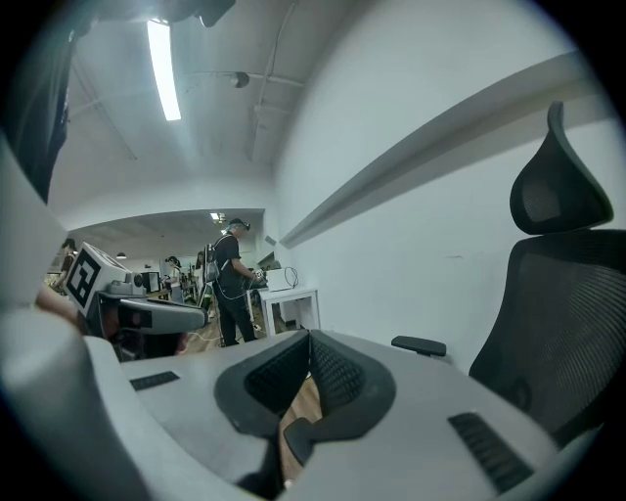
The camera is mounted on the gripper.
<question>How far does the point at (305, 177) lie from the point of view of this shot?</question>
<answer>It's roughly 125.5 cm from the lens.</answer>
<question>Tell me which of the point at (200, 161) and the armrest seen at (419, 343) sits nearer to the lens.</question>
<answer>Going with the armrest seen at (419, 343).</answer>
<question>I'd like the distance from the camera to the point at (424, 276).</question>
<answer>It's 57.0 cm away.</answer>
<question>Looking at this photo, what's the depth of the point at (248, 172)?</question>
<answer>It's about 232.2 cm away.</answer>
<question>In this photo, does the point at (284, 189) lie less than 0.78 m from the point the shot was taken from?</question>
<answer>No.</answer>
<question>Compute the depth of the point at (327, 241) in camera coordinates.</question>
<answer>129.7 cm from the camera.</answer>
